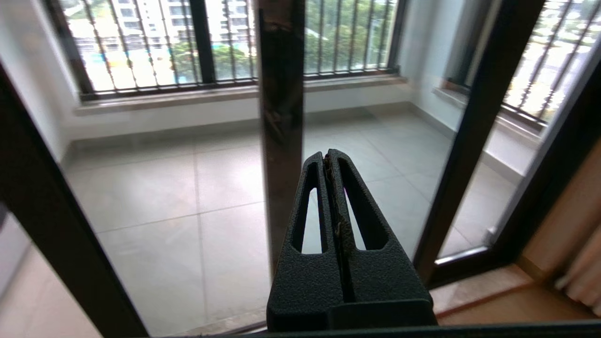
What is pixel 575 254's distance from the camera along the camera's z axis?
1181 millimetres

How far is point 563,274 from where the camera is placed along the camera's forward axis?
1233 mm

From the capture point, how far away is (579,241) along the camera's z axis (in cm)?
114.3

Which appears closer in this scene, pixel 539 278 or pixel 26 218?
pixel 26 218

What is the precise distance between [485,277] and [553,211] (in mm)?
370

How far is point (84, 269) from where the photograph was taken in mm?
604

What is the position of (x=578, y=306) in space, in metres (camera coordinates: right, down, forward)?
(1.094, 0.532, 1.175)

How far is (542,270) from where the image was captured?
4.089 feet

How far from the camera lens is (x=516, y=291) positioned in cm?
121.5

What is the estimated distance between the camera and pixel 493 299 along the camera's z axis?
3.888 ft

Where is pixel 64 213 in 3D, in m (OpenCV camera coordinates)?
(-0.414, 0.075, 0.524)

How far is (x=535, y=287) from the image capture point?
1233mm

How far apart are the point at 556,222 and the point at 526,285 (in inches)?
11.27

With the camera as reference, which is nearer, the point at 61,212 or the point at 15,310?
the point at 61,212

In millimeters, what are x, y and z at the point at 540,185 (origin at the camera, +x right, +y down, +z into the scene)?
(919, 54, 1143)

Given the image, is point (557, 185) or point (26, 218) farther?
point (557, 185)

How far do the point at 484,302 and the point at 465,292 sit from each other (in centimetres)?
8.2

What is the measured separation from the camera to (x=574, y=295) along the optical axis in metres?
1.18

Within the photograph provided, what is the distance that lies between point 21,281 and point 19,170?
109.7 centimetres

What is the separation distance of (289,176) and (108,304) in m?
0.51

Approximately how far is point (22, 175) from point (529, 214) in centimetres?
157.1
